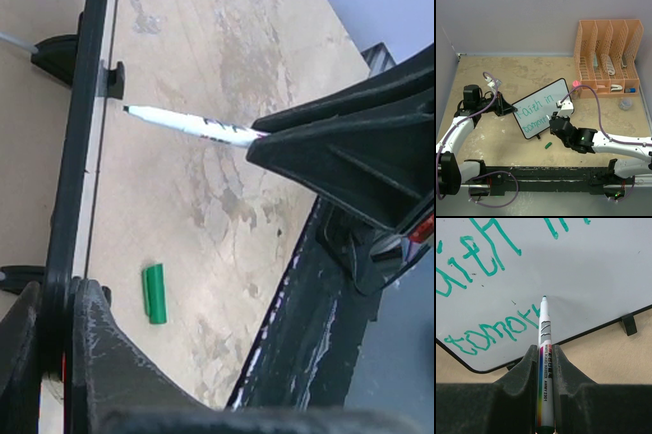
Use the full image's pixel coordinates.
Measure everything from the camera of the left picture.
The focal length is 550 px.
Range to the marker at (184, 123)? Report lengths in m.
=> The depth is 0.278m.
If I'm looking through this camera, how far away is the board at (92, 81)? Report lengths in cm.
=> Close to 12.5cm.
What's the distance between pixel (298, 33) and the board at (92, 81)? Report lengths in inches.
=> My estimate is 22.9in.
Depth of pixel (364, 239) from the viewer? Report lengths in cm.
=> 61.6cm from the camera.
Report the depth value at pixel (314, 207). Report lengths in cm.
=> Pixel (314, 207) sits about 58.5cm away.
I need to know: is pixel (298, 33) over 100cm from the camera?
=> no
